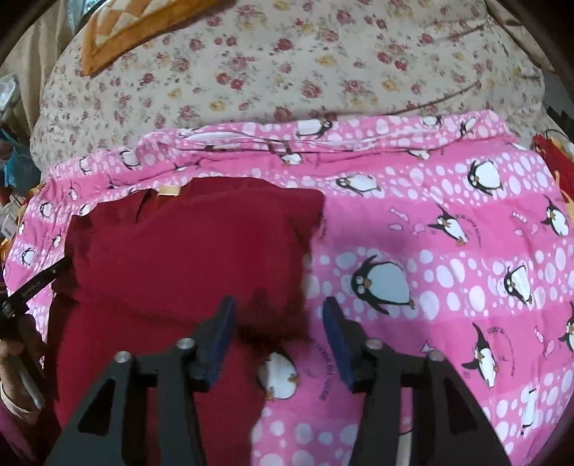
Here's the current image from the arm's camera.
### depth of the point at <328, 385>
Use metres. Answer in JSON.
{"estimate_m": 0.123}

### The point at <347, 271> or the point at <271, 60>: which one is farther away from the camera? Answer in JSON.
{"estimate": "point at <271, 60>"}

### how far away is the point at <290, 238> from the camera in this shot
Use metres. Answer in JSON.
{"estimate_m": 0.165}

### Give me the depth of the point at <278, 399>. Use metres. Answer in JSON.
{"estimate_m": 0.125}

### Depth estimate for the point at <164, 299>, please. Use metres. Answer in JSON.
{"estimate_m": 0.162}

### Find the distance between the point at <261, 357> and the camera. Use metres. Answer in JSON.
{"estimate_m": 0.143}

